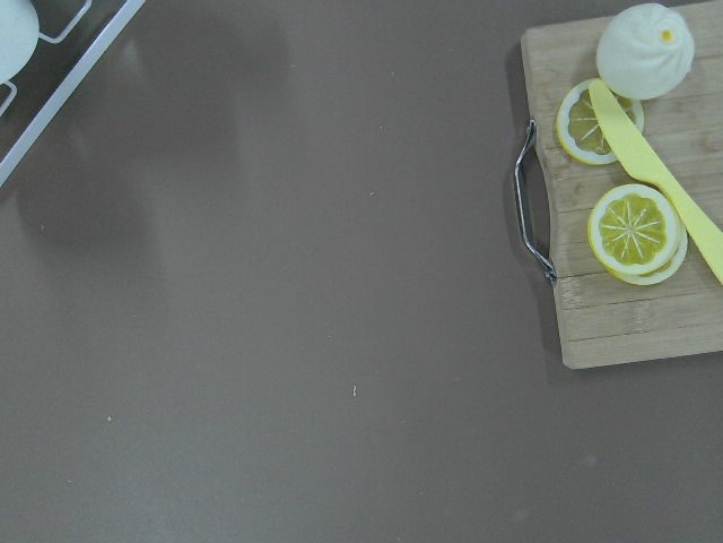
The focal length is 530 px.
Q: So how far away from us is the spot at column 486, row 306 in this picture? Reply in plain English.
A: I'd estimate 0.382 meters.
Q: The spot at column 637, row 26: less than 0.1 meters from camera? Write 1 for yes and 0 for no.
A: 0
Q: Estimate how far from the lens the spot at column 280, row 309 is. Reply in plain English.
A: Maybe 0.389 meters.
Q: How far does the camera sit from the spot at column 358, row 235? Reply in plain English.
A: Estimated at 0.385 meters.
